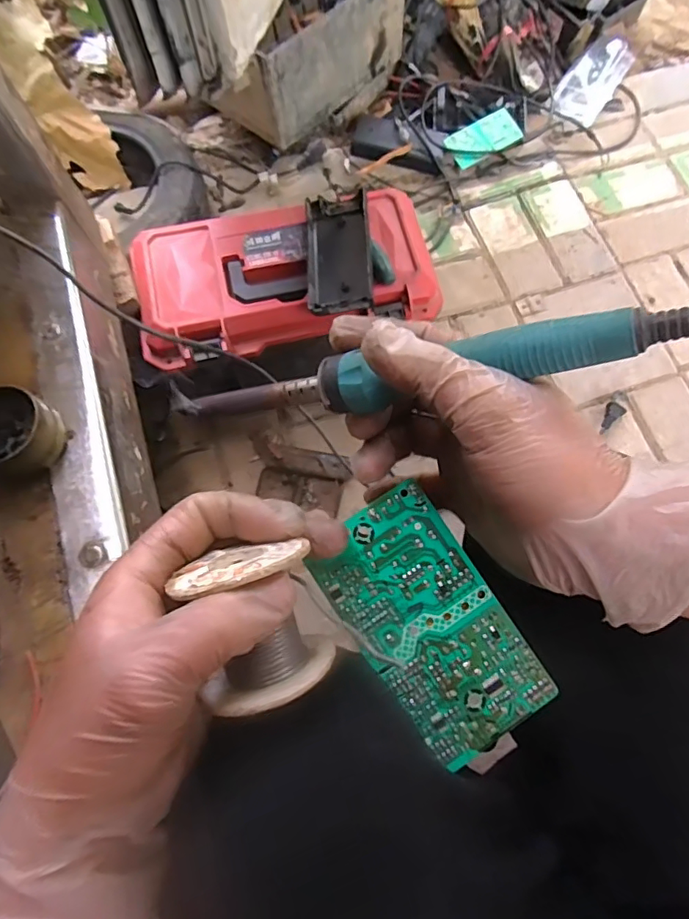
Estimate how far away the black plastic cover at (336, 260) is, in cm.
62.7
